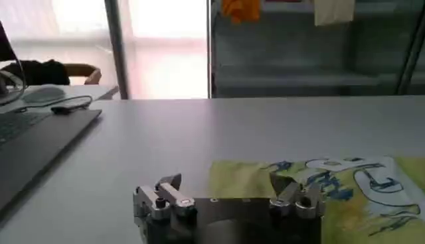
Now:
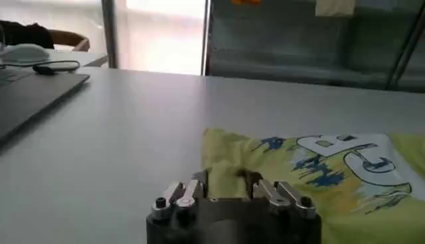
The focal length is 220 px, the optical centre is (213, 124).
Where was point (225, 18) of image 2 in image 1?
[226, 36]
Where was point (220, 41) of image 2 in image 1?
[224, 59]
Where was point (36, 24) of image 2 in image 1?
[52, 60]
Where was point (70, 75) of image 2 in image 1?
[83, 113]
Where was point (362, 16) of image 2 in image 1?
[363, 19]
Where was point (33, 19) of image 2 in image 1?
[50, 54]
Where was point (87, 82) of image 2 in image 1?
[100, 117]
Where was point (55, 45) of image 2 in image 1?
[70, 77]
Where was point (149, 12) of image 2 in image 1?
[154, 39]
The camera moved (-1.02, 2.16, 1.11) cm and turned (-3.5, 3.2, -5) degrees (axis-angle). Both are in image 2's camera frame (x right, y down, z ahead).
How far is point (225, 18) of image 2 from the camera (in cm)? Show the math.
In image 1: (226, 36)
Lens distortion: small
Corrected for the turn = (226, 36) rotated by (3.5, -3.2, 5) degrees = (222, 21)
Disparity in x = 222 - 225 = -3 px, too small to triangulate
Estimated depth ≈ 137.2 cm
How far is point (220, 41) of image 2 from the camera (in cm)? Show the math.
In image 1: (224, 59)
Lens distortion: small
Corrected for the turn = (224, 59) rotated by (3.5, -3.2, 5) degrees = (218, 45)
Disparity in y = 45 - 41 = 4 px, too small to triangulate
Estimated depth ≈ 143.0 cm
